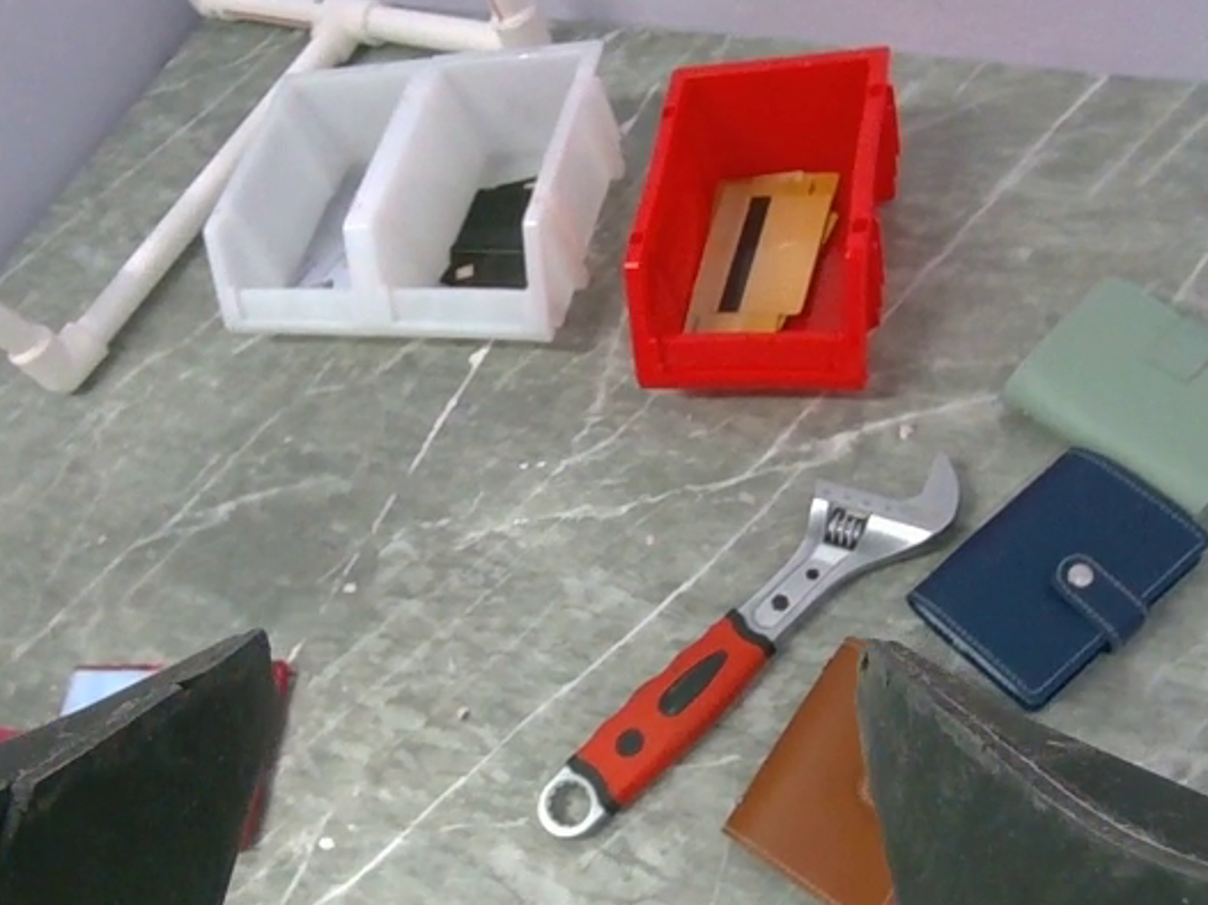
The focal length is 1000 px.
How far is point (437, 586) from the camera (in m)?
0.55
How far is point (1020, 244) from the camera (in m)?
0.53
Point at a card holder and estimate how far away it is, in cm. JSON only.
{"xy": [1036, 596], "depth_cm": 42.4}
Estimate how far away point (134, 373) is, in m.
0.72
